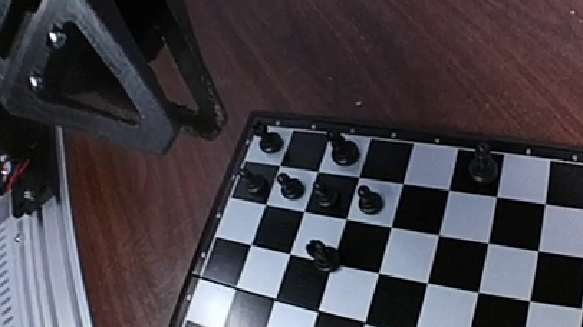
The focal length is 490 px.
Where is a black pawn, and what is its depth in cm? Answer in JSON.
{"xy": [483, 167], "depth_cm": 31.0}
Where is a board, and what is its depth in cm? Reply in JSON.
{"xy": [467, 291], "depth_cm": 28.1}
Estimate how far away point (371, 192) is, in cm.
32.0
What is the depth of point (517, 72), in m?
0.364
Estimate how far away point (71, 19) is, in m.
0.153
